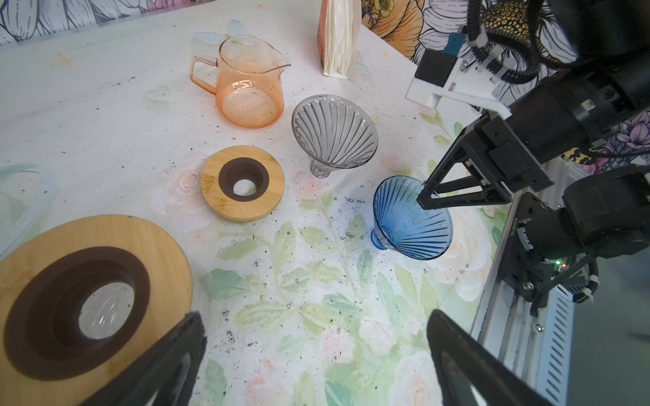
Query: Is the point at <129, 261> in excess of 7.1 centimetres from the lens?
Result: yes
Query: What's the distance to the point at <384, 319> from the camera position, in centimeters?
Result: 27.4
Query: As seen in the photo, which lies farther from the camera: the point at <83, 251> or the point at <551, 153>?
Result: point at <551, 153>
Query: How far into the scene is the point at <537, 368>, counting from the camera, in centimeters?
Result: 29.1
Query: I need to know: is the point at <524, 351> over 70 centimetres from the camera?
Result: no
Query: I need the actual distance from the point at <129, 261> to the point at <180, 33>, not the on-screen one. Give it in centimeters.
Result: 44.4
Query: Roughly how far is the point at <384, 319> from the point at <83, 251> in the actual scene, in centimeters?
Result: 28.0
